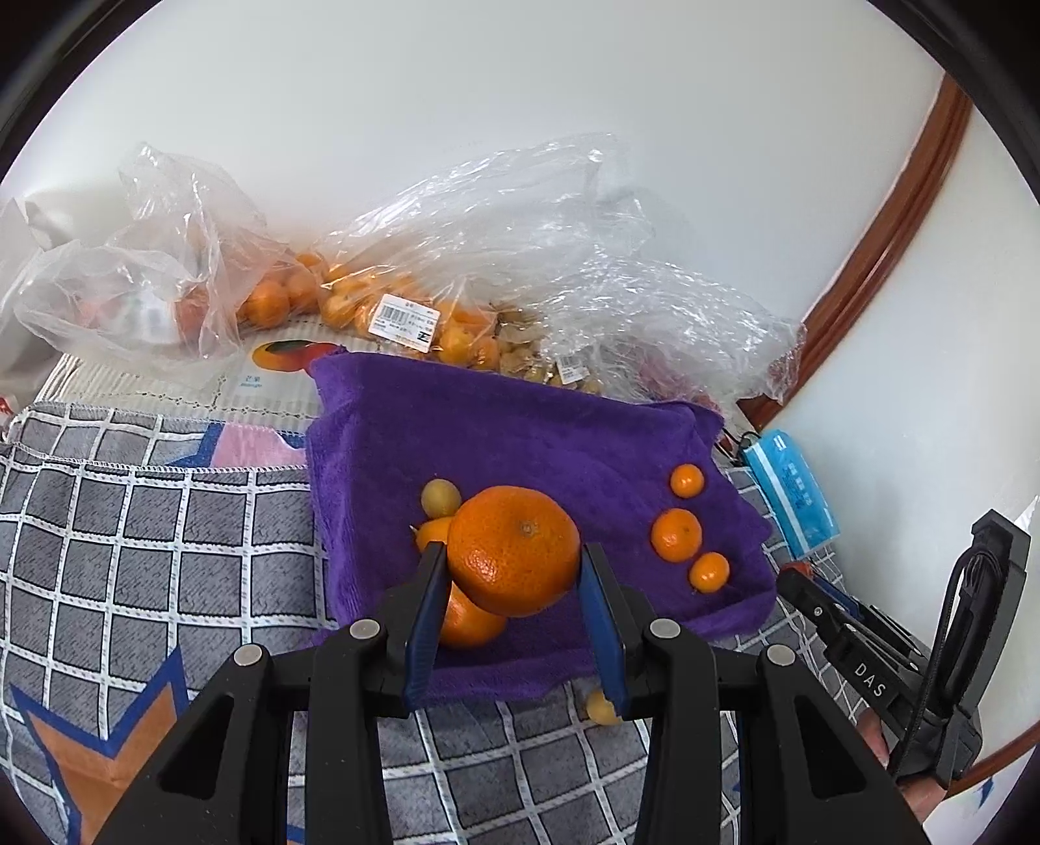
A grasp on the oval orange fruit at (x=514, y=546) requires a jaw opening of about 3.7 centimeters.
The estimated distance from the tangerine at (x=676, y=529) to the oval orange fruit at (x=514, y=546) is 21.4 centimeters.
